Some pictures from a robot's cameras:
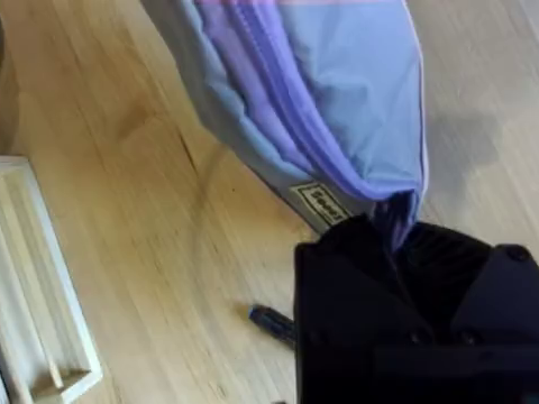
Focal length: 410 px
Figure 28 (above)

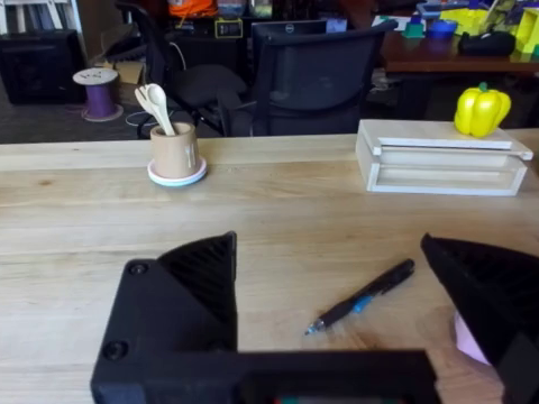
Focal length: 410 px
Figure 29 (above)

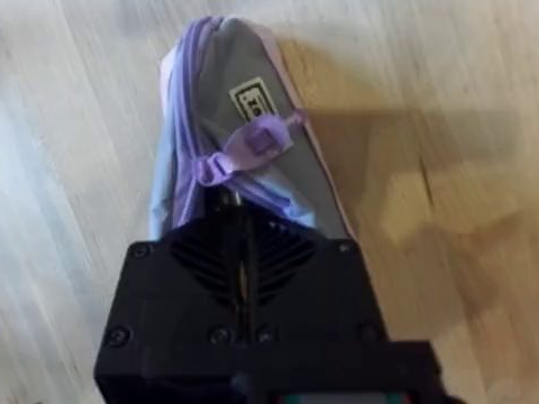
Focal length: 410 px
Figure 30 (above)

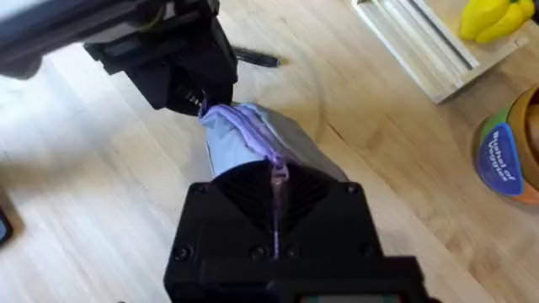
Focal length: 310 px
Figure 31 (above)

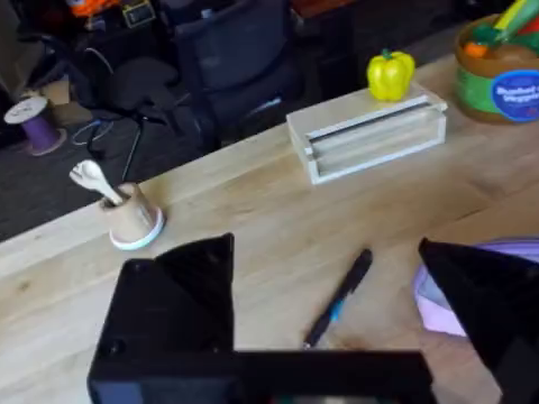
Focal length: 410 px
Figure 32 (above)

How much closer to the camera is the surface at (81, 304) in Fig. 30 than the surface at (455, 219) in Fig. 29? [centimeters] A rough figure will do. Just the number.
21
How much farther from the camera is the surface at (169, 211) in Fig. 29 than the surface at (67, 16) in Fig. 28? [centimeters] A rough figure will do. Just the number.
18
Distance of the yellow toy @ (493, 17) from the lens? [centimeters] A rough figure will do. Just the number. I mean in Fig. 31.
32
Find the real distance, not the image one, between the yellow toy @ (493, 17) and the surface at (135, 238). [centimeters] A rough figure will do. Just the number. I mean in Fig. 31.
47
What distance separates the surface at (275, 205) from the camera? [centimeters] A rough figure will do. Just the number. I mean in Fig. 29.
51
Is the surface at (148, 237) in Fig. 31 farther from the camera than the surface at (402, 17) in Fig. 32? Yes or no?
No
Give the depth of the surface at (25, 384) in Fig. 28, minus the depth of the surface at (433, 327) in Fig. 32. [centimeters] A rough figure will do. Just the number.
-8
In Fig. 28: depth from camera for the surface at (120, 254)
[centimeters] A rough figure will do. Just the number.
32
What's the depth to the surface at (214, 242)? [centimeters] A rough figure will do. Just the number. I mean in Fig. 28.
30
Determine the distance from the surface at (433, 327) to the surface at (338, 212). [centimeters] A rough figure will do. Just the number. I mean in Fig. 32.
17
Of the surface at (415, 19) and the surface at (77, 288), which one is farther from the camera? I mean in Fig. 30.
surface at (77, 288)
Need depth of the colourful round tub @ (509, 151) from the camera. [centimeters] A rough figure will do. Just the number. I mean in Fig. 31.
31
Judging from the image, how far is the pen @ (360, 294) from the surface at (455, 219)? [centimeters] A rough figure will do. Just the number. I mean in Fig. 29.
18
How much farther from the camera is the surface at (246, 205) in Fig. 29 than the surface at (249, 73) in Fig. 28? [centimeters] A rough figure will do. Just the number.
39
